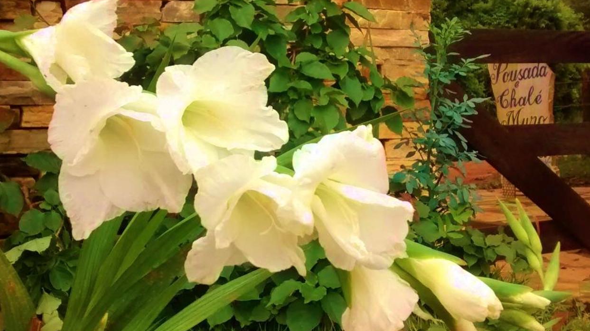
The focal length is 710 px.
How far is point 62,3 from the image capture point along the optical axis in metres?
2.13

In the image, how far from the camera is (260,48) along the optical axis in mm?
2072

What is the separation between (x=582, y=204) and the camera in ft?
9.81

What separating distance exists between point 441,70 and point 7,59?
6.92 ft

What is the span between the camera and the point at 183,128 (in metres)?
0.38

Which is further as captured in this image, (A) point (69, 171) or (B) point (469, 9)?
(B) point (469, 9)

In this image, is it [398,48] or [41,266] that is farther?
[398,48]

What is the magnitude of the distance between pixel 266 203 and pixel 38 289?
61.2 inches

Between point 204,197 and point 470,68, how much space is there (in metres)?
2.21

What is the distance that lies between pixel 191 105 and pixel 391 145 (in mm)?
2240

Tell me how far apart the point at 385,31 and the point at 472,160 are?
568mm

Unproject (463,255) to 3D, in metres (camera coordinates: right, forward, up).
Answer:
(0.53, 2.27, -0.29)

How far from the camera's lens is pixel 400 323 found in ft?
1.33

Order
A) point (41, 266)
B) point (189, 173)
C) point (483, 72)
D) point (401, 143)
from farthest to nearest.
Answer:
point (483, 72) > point (401, 143) > point (41, 266) > point (189, 173)

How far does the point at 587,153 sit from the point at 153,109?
10.5 ft

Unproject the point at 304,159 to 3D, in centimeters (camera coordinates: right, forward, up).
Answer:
(0, 37, 0)

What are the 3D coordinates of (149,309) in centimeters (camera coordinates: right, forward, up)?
(-14, 69, -14)

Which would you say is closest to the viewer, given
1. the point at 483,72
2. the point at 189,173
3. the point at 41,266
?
the point at 189,173

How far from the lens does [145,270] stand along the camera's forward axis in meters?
0.66

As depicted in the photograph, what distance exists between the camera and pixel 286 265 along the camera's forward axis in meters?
0.37

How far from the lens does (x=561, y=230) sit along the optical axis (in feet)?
9.89

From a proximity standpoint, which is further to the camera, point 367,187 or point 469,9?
point 469,9

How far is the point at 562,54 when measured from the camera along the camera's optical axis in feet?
10.3
